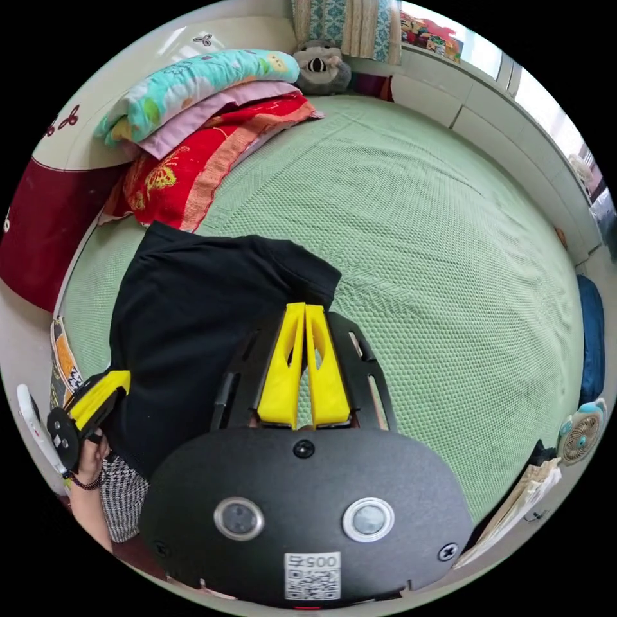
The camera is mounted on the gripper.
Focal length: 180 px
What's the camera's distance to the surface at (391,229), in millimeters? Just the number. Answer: 242
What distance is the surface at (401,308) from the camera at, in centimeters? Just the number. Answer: 20.8
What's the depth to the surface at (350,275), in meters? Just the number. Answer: 0.221
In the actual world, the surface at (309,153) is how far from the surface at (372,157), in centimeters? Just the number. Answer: 14.3
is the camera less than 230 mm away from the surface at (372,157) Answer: No
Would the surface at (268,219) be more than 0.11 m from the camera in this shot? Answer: Yes
